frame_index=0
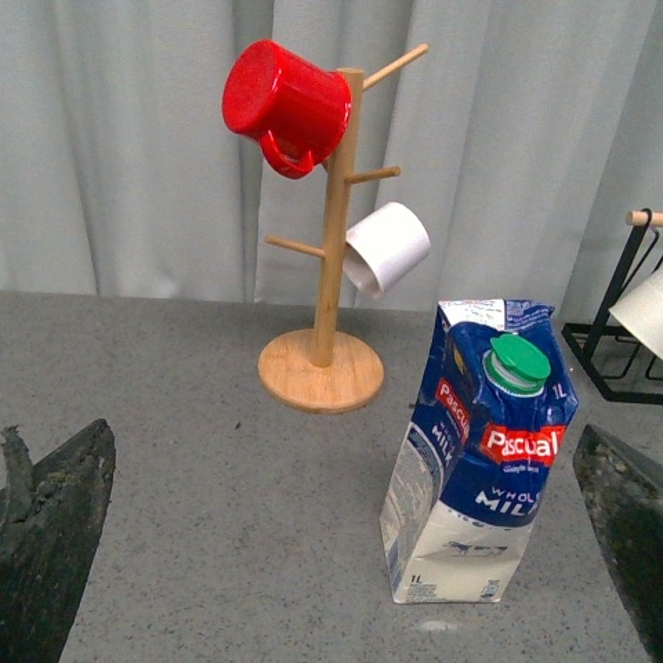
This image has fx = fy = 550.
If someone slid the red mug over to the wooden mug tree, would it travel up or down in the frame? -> down
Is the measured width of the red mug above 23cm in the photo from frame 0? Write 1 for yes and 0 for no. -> 0
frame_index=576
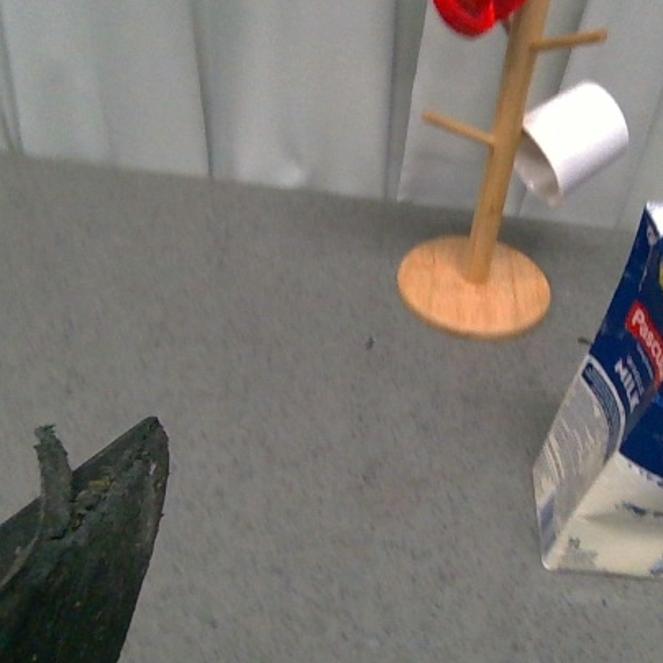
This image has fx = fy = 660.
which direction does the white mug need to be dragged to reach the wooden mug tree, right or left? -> left
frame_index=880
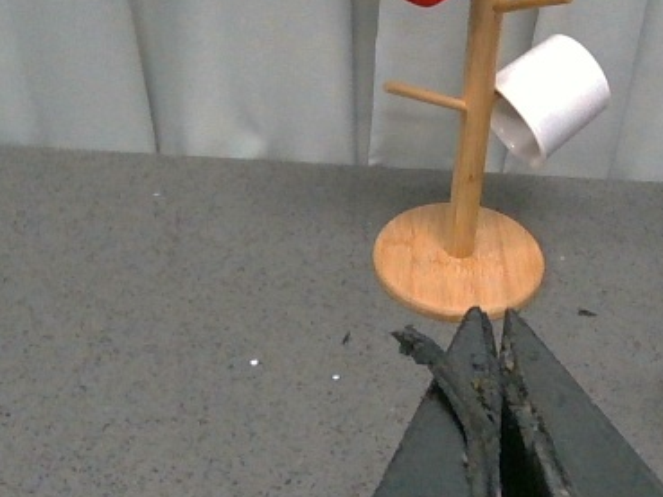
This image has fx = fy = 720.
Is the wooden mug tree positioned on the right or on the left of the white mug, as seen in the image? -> left
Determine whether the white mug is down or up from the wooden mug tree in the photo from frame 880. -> up
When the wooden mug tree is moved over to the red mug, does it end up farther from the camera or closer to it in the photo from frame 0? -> closer
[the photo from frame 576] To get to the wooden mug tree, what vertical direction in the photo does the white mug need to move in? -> down
